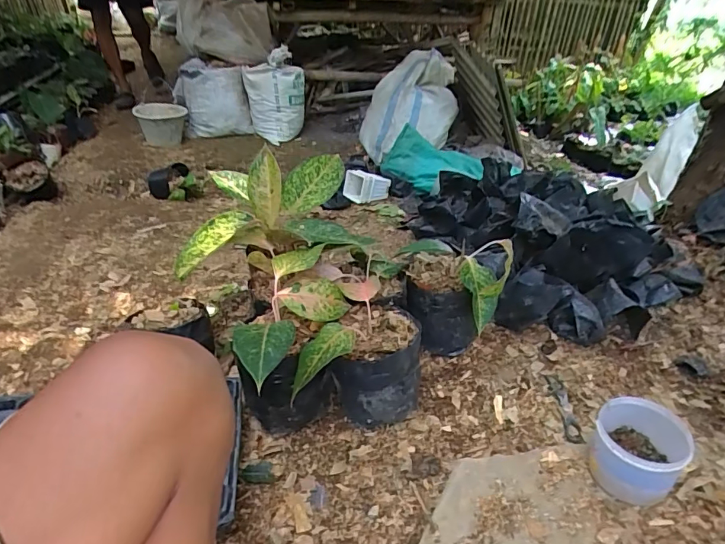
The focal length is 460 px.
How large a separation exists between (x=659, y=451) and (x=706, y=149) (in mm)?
1132

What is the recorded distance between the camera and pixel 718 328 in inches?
44.72

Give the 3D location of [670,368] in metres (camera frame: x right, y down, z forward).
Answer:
(0.669, 0.211, 1.003)

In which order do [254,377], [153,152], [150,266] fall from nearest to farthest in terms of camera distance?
[254,377] < [150,266] < [153,152]

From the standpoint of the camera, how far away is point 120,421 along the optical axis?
29.8cm

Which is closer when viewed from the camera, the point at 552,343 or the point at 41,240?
the point at 552,343

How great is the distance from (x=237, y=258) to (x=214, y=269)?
81mm

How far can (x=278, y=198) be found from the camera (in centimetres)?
103.2

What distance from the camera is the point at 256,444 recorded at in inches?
32.18

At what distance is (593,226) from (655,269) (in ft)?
0.699

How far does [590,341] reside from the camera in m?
1.011

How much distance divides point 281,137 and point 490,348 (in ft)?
6.725

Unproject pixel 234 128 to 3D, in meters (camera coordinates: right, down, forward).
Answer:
(-0.757, -0.852, 2.734)

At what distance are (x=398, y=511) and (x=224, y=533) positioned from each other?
0.858ft

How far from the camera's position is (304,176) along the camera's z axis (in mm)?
1078

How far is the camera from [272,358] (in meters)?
0.655

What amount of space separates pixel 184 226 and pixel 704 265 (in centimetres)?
162.8

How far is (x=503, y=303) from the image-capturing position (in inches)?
39.06

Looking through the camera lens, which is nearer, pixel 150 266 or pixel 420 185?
pixel 150 266

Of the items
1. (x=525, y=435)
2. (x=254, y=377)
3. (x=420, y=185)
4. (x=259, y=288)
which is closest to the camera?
(x=254, y=377)

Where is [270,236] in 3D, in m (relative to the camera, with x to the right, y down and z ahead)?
(-0.201, -0.077, 1.005)

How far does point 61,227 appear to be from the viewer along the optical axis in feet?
5.138

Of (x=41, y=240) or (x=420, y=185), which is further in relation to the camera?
(x=420, y=185)
